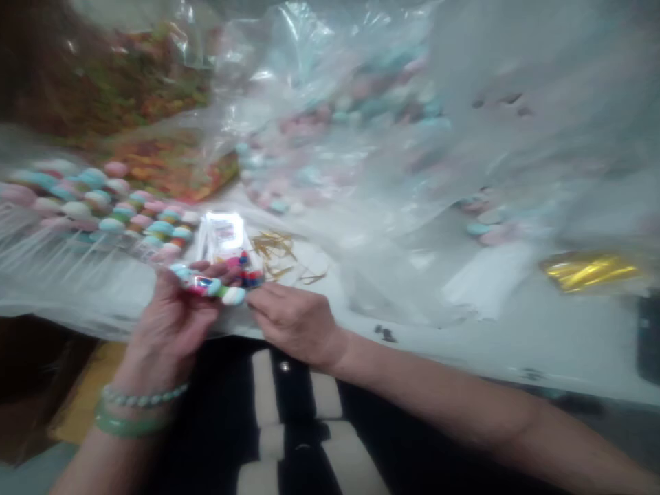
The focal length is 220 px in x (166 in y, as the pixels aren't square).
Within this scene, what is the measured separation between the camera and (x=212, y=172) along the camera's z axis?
32.6 cm

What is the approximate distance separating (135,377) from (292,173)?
378mm

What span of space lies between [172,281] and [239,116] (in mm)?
338

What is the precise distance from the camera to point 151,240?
26.6 cm

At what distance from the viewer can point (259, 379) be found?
0.223m

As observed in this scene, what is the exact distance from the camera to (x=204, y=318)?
225 mm

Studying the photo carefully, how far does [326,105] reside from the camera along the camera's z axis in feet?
1.079

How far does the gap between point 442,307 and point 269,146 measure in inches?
15.93

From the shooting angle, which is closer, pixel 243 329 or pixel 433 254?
pixel 243 329

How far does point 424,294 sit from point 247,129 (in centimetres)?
42.1

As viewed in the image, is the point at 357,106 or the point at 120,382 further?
the point at 357,106

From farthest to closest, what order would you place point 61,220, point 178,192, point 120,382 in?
point 178,192 > point 61,220 > point 120,382

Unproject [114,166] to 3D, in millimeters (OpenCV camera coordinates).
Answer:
(-325, -166, 269)

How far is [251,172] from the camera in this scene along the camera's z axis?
13.03 inches

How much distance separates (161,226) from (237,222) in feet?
0.366

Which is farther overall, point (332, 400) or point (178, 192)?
point (178, 192)

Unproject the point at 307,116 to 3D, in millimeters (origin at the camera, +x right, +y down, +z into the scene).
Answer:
(-36, -255, 326)

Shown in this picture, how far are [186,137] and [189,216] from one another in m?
0.207

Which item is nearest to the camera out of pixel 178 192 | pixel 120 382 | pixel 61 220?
pixel 120 382

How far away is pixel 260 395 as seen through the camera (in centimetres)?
20.5

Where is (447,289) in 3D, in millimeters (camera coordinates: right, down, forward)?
(163, 81, 365)

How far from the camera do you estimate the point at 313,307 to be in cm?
22.5

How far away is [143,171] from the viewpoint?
0.991 feet
